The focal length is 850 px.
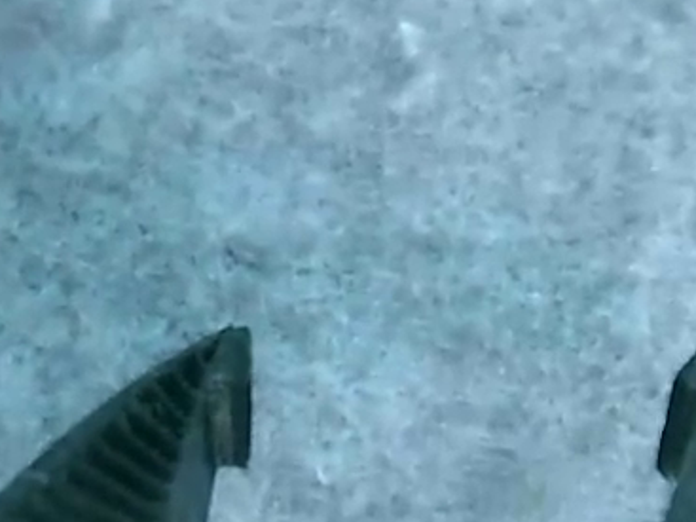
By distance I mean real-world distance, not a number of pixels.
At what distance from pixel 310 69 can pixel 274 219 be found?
0.072 ft

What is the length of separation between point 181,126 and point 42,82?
0.78 inches

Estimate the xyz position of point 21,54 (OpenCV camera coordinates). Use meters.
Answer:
(-0.045, -0.029, 0.116)

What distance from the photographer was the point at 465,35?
0.398ft

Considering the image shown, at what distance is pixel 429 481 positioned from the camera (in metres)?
0.13

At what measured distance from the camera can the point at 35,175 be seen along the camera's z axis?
11.9 centimetres

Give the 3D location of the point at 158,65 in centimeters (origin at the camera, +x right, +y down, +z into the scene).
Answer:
(-2.7, -2.7, 11.8)

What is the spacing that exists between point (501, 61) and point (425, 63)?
11mm

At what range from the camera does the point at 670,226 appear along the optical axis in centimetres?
12.9

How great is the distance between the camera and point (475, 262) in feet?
0.42

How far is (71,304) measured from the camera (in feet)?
0.40

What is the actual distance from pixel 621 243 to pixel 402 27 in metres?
0.04

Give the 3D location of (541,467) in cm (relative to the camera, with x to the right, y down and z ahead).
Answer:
(2.9, 3.1, 13.2)

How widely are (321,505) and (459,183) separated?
0.170ft

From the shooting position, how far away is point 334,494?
0.426 feet

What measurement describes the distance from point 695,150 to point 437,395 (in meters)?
0.05

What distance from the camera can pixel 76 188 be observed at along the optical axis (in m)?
0.12

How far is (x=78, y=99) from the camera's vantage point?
0.12 meters
